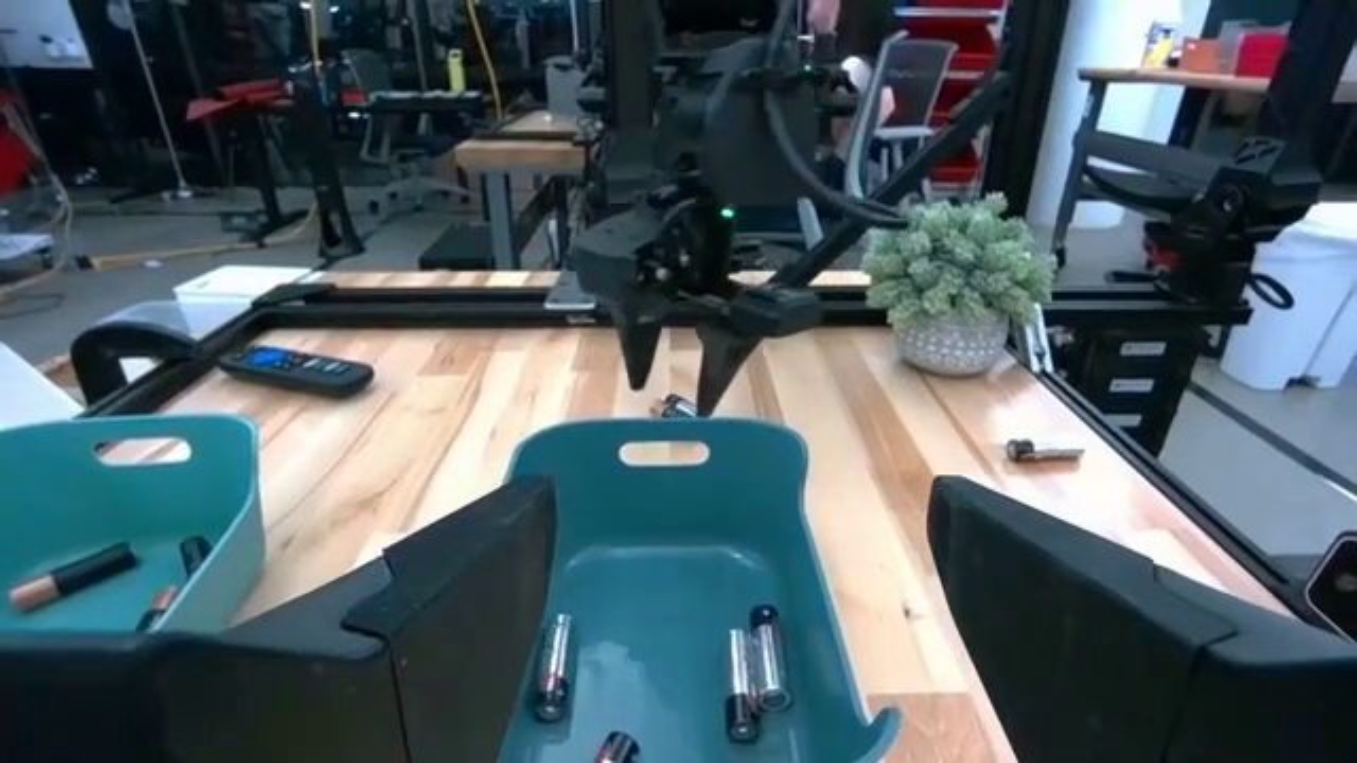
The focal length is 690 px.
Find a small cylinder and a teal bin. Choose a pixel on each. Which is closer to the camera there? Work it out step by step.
Small cylinder: at (554, 658), depth ≈ 30.6 cm
Teal bin: at (685, 547), depth ≈ 38.3 cm
Compare the depths: 30.6 < 38.3
Closer to the camera: small cylinder
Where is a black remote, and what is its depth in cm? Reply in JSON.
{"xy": [276, 367], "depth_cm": 56.7}
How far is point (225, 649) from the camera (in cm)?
3.9
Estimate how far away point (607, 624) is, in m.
0.337
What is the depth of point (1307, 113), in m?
0.588
